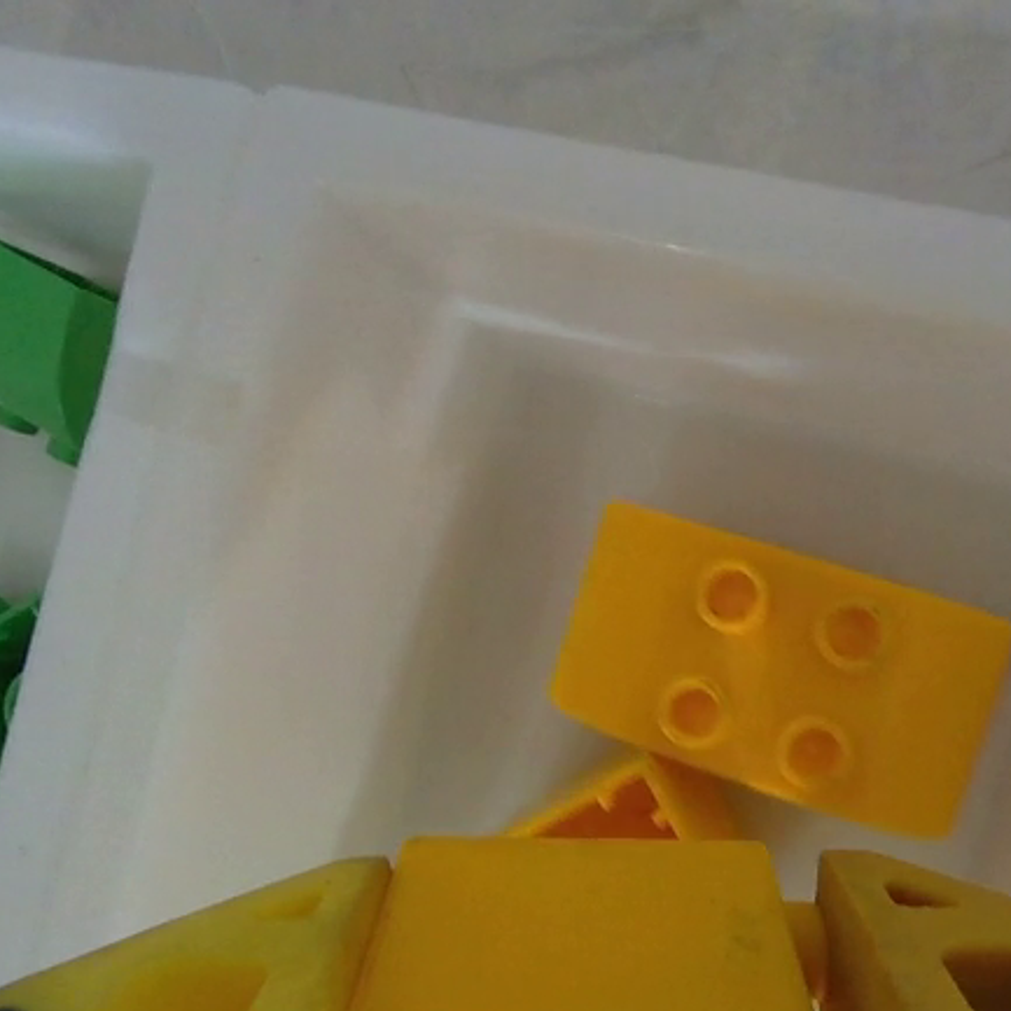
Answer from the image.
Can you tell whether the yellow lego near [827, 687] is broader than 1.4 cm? yes
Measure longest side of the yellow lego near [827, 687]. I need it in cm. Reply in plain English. The real-world length of the yellow lego near [827, 687] comes to approximately 5.8 cm.
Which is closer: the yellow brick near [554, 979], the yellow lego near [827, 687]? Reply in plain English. Between the yellow lego near [827, 687] and the yellow brick near [554, 979], the nearer to the camera turns out to be the yellow brick.
